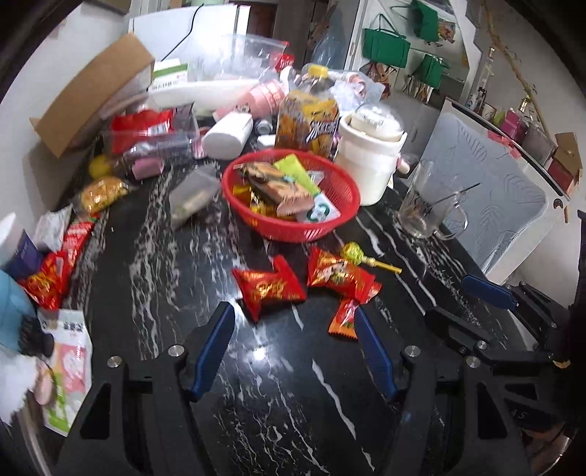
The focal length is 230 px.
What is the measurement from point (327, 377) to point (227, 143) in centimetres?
39.9

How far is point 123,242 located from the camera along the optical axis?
24.2 centimetres

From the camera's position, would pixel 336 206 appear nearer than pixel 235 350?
No

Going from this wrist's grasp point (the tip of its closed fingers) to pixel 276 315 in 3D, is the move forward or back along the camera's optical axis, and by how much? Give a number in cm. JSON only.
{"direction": "forward", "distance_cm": 8.8}

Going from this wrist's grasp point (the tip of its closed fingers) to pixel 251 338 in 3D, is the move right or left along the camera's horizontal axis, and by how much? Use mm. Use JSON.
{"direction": "left", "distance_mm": 38}

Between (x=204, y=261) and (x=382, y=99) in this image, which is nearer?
(x=204, y=261)

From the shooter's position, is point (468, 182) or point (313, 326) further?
point (468, 182)

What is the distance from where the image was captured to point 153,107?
375 mm

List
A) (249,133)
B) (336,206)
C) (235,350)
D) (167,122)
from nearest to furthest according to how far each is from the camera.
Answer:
(235,350), (336,206), (167,122), (249,133)

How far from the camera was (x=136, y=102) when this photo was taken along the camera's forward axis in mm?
332

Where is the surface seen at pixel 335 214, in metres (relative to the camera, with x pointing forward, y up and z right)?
(0.285, 0.043, 0.056)

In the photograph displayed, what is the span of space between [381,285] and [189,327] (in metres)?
0.214

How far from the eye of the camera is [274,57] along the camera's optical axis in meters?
0.443

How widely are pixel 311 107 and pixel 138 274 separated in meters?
0.327

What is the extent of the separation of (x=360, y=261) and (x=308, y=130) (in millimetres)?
213

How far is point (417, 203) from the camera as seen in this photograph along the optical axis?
0.296m

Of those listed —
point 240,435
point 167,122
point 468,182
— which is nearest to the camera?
point 240,435

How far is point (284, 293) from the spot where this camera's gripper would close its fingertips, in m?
0.080

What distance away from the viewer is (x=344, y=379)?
7.19 inches

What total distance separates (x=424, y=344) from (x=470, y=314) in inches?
4.57

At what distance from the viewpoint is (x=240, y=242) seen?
274mm

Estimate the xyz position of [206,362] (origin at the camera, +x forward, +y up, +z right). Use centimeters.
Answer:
(7.4, -4.4, -3.3)

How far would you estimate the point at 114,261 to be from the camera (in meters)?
0.222

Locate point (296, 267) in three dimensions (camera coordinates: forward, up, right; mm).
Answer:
(262, -23, 5)

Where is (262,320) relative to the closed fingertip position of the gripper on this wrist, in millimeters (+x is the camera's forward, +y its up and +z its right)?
(82, -37, -29)

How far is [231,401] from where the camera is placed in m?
0.156

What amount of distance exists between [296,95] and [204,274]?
11.37 inches
